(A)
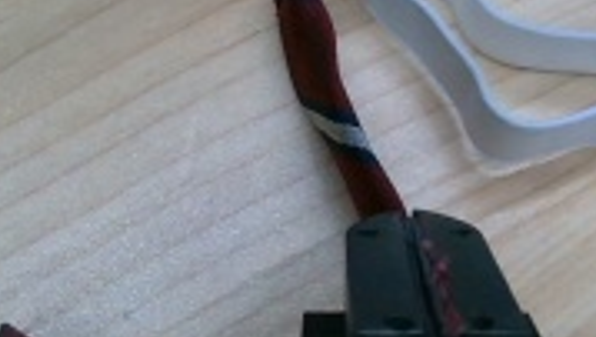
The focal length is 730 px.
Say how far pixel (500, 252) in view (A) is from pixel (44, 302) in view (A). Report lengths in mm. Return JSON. {"result_mm": 74}
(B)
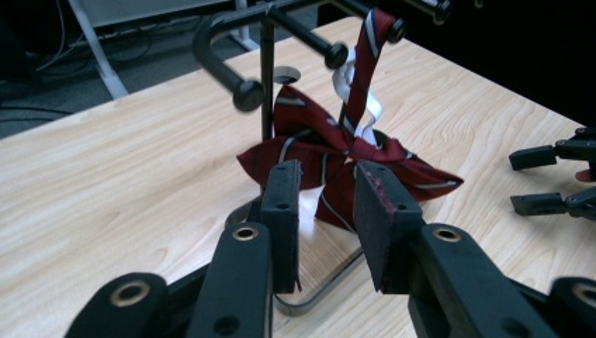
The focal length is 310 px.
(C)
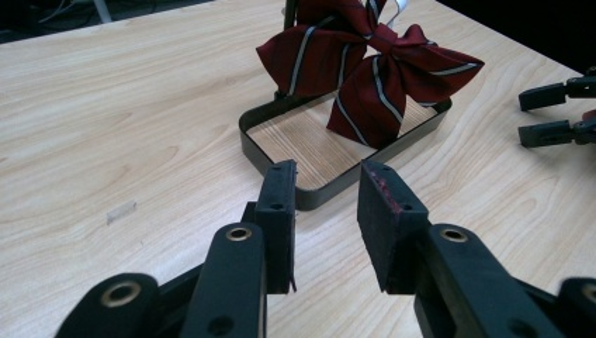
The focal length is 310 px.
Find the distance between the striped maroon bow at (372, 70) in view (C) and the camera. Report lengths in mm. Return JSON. {"result_mm": 222}
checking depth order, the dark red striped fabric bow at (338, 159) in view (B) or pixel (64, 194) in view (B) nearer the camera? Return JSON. {"result": "dark red striped fabric bow at (338, 159) in view (B)"}
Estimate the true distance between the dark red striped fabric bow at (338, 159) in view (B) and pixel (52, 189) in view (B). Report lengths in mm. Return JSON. {"result_mm": 287}
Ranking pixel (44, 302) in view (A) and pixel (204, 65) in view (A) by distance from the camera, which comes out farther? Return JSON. {"result": "pixel (204, 65) in view (A)"}
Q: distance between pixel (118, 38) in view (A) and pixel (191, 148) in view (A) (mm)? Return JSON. {"result_mm": 27}
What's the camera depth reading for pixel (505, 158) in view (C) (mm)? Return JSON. {"result_mm": 303}
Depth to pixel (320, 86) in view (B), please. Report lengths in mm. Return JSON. {"result_mm": 437}
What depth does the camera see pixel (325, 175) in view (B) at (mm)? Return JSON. {"result_mm": 234}
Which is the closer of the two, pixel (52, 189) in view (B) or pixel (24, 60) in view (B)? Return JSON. {"result": "pixel (52, 189) in view (B)"}
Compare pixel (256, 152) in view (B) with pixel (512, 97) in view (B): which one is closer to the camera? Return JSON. {"result": "pixel (256, 152) in view (B)"}
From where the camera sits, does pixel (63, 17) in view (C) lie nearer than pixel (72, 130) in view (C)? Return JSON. {"result": false}
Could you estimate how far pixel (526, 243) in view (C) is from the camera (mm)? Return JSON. {"result_mm": 244}
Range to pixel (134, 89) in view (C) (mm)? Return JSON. {"result_mm": 310}
